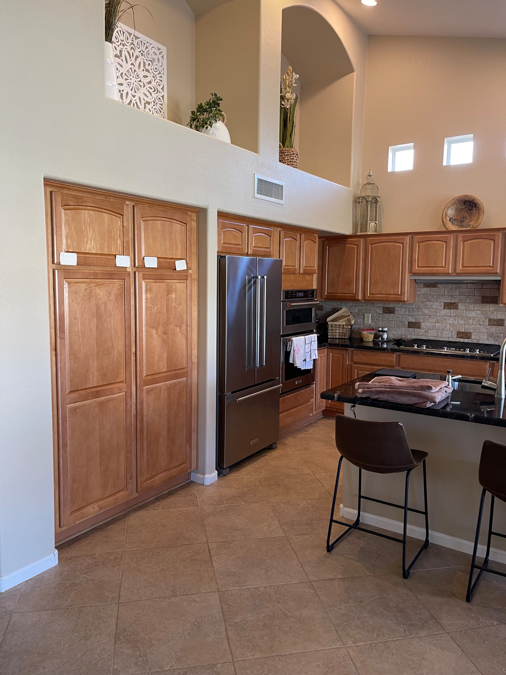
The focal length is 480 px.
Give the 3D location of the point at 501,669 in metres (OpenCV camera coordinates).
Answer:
(1.04, 1.38, 2.00)

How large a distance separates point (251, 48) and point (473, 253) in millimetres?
2912

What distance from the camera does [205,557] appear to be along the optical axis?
2818mm

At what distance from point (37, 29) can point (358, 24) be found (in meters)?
4.11

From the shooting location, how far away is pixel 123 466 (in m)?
3.21

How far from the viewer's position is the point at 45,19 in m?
2.40

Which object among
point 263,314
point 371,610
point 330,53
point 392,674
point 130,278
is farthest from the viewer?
point 330,53

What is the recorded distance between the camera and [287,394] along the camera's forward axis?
4.92m

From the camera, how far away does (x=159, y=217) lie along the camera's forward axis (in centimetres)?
329

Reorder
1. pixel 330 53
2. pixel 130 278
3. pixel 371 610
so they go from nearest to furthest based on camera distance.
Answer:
pixel 371 610 < pixel 130 278 < pixel 330 53

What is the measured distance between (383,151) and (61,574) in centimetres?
529

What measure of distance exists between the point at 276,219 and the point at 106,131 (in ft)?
6.18

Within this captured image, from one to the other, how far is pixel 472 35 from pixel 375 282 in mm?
2675

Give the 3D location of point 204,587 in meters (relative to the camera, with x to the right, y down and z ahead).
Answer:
(-0.26, 1.32, 2.53)

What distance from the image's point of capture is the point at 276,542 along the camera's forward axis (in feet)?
9.80

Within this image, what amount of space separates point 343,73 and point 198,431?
429cm

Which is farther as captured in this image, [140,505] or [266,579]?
[140,505]

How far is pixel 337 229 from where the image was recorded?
17.5 ft

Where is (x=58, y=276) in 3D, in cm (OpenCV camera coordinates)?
(-108, -34, 267)

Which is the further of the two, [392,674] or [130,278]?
[130,278]

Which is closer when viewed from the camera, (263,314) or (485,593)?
(485,593)

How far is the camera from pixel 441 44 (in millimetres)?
5188

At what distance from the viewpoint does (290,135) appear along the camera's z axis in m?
4.65
